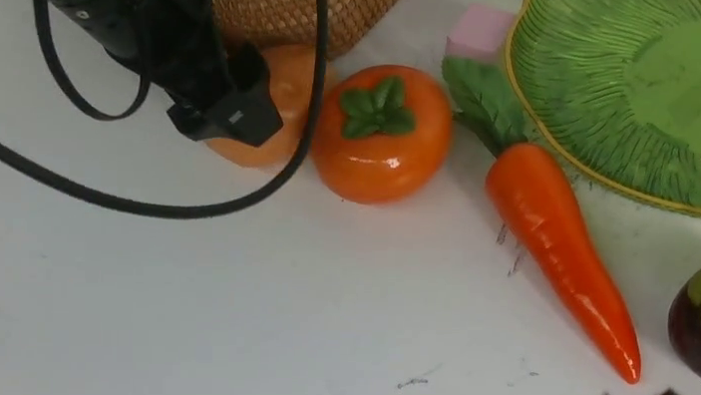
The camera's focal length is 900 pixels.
Tell me the distance from the viewpoint to pixel (24, 14).
about 0.713 m
How far from the camera would you say pixel (594, 375) is?
about 0.480 m
Quick one: depth of pixel (365, 179)?
about 0.521 m
Let me know the depth of pixel (539, 122).
about 0.535 m
Tell me if pixel (285, 262) is nearer to the camera than 0.27 m. Write 1 for yes and 0 for no.
0
Checking: how far is pixel (79, 252) from my camera right now?
about 0.571 m
Camera-to-pixel (335, 376) range?
about 0.498 m
